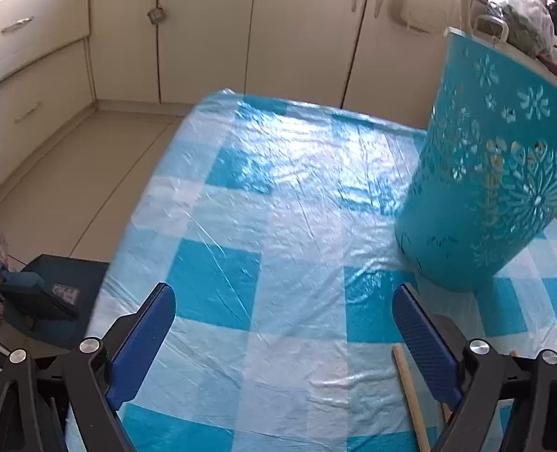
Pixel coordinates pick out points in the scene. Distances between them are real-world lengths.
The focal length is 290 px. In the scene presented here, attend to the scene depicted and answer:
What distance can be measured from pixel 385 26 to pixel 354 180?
0.816 meters

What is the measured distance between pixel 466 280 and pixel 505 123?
0.382 ft

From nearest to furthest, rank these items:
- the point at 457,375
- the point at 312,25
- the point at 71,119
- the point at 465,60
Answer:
the point at 457,375
the point at 465,60
the point at 312,25
the point at 71,119

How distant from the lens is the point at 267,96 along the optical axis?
99.6cm

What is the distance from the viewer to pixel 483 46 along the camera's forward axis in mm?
90

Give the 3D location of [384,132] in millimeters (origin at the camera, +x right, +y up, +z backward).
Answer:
(132, 116, -329)

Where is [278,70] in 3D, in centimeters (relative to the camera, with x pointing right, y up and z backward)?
(-0.2, 54.7, -91.4)

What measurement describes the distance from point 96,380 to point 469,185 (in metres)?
0.181

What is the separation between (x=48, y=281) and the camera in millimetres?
538

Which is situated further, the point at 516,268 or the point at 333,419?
the point at 516,268

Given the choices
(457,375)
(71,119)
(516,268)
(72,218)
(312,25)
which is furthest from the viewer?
(71,119)

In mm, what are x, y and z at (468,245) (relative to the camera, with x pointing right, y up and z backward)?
(118, -14, -151)

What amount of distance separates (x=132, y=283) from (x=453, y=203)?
0.649 feet

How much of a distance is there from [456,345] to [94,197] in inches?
36.94

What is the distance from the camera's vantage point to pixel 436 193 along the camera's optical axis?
0.159 meters

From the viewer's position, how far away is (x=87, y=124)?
40.63 inches

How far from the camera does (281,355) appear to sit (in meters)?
0.144

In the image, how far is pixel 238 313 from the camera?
157 millimetres

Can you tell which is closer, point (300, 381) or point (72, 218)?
point (300, 381)

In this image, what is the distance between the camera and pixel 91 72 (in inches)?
36.86

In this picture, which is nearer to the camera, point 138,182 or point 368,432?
point 368,432

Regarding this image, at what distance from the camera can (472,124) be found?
11.7 cm

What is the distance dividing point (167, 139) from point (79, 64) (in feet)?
1.829
